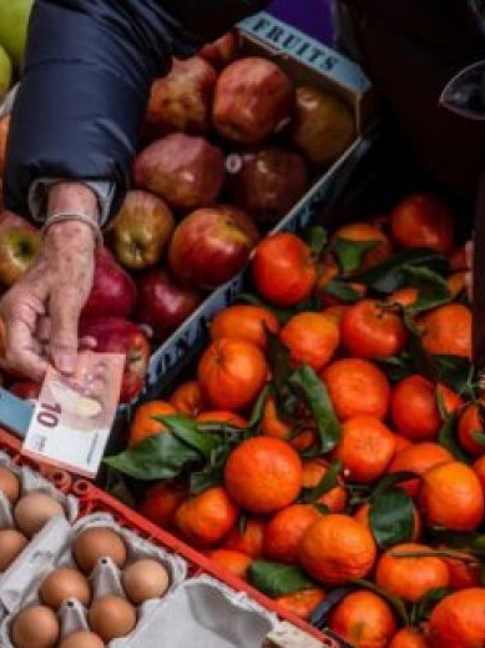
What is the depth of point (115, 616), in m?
2.59
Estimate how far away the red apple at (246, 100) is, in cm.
351.6
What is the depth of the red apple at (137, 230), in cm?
342.8
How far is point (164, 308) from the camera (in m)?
3.43
